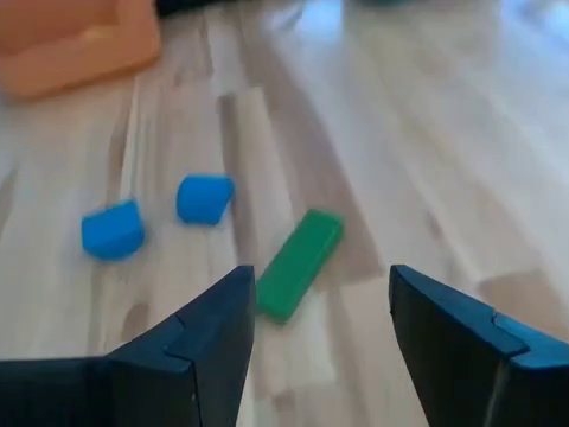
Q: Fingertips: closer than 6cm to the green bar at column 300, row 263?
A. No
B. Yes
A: A
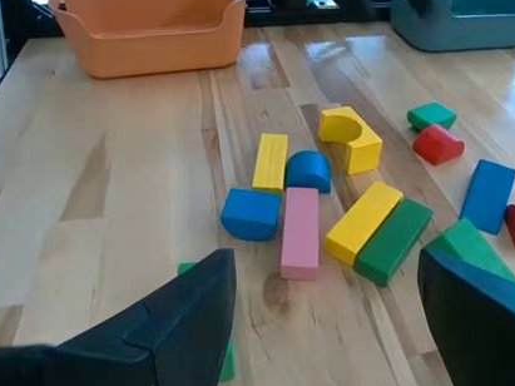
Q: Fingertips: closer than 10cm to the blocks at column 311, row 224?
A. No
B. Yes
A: A
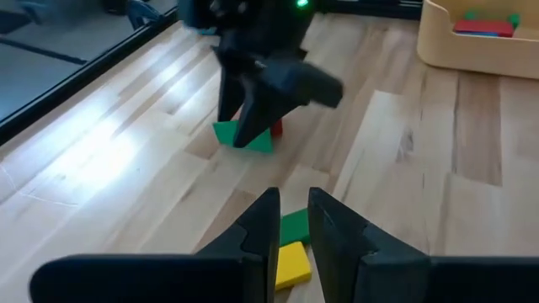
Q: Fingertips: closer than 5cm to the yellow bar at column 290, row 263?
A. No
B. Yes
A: A
